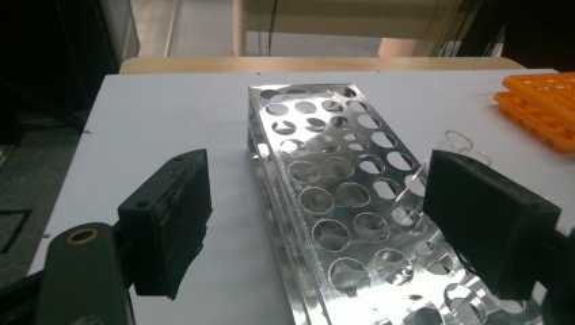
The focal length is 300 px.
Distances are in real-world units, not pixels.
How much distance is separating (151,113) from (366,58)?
0.418 meters

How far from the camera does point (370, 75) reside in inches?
18.56

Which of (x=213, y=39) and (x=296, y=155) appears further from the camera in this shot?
(x=213, y=39)

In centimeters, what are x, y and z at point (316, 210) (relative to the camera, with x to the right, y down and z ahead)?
(1.6, 2.6, 16.2)

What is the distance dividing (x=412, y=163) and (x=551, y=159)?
0.277 metres

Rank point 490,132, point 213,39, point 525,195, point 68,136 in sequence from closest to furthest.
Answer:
1. point 525,195
2. point 490,132
3. point 68,136
4. point 213,39

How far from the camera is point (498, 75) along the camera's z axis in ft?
1.752

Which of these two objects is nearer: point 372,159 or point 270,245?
point 372,159

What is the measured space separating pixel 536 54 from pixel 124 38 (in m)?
1.856

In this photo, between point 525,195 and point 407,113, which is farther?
point 407,113

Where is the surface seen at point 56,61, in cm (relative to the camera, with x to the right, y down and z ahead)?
(-89.2, -39.2, 112.8)

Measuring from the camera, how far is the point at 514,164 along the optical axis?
0.338m

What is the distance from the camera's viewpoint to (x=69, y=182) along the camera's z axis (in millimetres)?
249

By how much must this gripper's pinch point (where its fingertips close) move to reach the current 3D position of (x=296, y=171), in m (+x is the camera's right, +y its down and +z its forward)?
(-0.004, 0.003, 0.071)

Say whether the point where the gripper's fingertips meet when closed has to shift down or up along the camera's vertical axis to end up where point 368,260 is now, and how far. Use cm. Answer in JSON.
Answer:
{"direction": "down", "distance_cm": 4.5}

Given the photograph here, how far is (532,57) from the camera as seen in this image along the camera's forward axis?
119.5 centimetres

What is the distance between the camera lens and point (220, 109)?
0.355 meters

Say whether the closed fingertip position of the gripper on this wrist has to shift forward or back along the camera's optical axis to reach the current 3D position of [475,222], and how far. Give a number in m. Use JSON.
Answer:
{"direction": "back", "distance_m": 0.031}

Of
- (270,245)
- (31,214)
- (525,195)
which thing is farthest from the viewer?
(31,214)

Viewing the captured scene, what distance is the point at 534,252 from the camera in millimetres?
68

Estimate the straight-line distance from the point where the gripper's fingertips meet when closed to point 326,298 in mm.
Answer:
59

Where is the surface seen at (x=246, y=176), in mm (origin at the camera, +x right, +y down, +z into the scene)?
(-39, 13, 277)

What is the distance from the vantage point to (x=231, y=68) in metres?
0.475

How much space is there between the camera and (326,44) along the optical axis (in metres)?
2.341

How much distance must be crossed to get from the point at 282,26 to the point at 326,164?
1.449 m

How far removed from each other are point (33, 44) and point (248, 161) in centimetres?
126.7

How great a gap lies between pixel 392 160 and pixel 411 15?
1.638 metres
